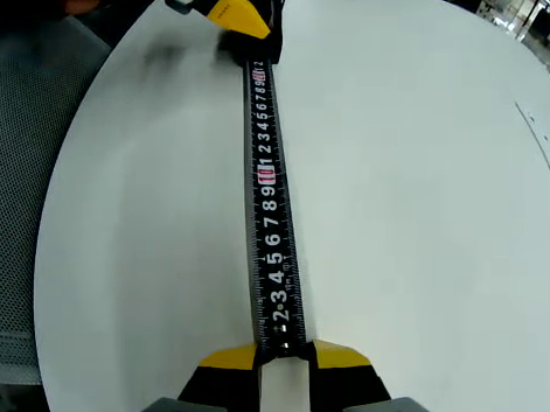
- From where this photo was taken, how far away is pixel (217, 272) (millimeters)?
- 135 millimeters
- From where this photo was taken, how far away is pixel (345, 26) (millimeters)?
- 240 millimeters
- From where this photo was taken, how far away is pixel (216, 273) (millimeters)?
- 135 millimeters
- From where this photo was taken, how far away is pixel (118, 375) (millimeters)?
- 109 millimeters
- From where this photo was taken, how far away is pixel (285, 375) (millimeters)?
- 112 millimeters
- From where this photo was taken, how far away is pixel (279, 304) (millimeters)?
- 112 millimeters
